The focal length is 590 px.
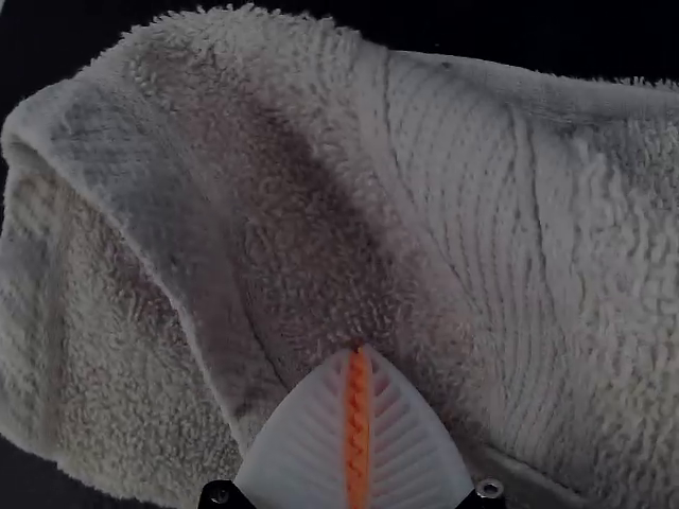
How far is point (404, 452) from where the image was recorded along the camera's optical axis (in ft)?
0.337

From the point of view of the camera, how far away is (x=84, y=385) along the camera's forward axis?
0.446 feet

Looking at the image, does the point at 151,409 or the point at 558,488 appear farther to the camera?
the point at 151,409

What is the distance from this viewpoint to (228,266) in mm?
124

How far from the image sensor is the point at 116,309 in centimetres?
13.0

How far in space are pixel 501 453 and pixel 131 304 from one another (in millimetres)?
91

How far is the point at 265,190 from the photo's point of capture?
122 millimetres

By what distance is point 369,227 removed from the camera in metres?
0.116

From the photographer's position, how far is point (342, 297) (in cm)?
12.3

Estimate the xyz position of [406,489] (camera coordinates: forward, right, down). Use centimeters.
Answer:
(9.6, 1.0, 3.9)

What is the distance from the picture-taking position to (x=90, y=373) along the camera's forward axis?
0.135 meters

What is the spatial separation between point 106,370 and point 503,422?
0.096 metres

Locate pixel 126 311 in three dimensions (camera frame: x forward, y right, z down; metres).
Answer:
(0.130, -0.052, 0.011)

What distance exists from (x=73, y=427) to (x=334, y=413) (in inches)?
3.06

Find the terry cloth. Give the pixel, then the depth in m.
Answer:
[137, 351], 0.133 m

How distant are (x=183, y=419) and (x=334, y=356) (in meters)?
0.044
